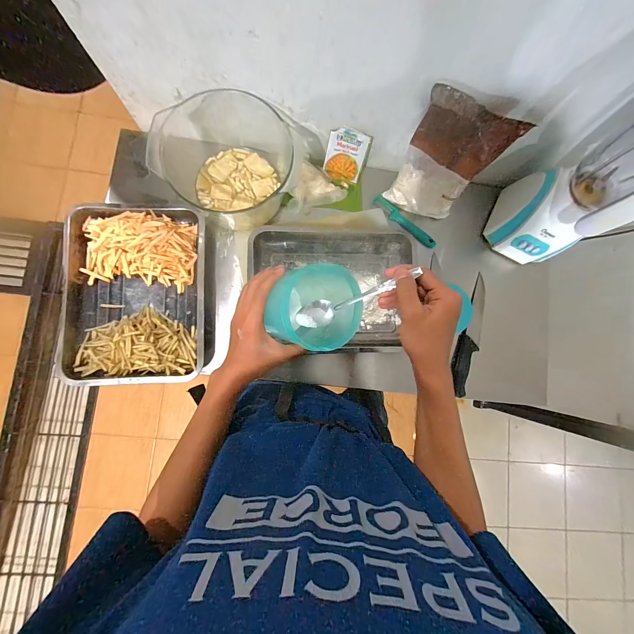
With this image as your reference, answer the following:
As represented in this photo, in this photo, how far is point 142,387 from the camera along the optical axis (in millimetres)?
1269

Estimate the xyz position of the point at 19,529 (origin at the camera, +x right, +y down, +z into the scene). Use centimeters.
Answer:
(-121.6, 87.0, 119.3)

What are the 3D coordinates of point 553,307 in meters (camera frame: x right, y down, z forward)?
(0.807, -0.031, 0.996)

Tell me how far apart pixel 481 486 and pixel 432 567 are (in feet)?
5.192

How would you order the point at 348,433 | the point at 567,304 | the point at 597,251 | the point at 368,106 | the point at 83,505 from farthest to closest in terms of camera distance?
1. the point at 83,505
2. the point at 567,304
3. the point at 597,251
4. the point at 368,106
5. the point at 348,433

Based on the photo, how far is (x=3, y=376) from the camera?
1.238 metres

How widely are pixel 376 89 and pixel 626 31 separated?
0.310 meters

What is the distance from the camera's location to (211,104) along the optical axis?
54.5 centimetres

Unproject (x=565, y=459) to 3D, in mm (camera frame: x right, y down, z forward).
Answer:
(1215, 696, 1427)

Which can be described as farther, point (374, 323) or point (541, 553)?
point (541, 553)

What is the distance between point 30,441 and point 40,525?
344mm

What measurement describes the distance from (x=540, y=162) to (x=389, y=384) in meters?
0.602

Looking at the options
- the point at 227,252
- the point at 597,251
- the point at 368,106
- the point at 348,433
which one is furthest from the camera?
the point at 597,251

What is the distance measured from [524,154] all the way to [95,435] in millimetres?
1707

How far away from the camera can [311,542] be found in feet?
0.667

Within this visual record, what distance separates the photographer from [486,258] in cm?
76.0

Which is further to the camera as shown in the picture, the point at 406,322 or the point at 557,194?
the point at 557,194

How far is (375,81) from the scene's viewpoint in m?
0.466

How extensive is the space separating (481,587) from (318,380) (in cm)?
64.1

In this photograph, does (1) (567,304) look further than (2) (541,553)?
No

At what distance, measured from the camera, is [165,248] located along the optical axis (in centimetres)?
57.2

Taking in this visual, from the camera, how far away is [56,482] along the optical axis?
4.134ft

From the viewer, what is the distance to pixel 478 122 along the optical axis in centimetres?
45.7
